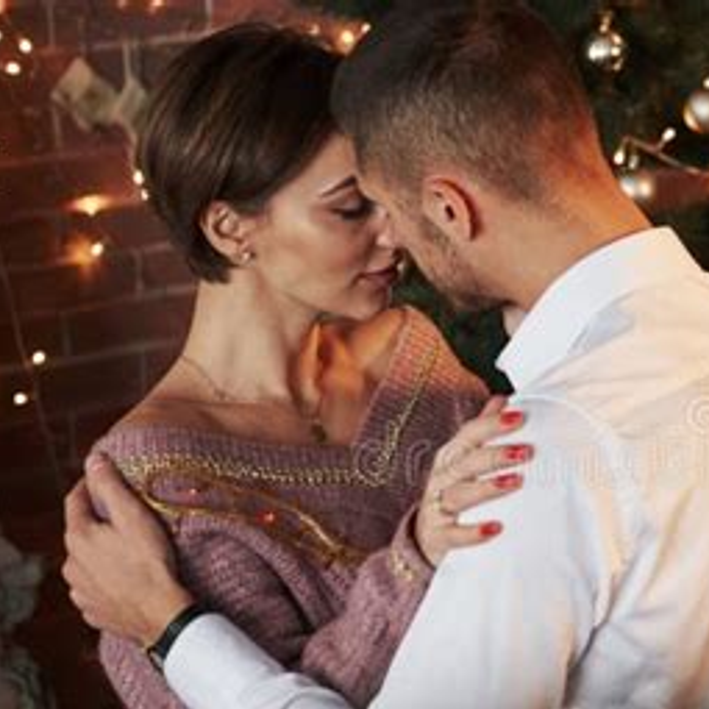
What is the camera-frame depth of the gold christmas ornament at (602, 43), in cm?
287.8
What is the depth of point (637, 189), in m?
2.94
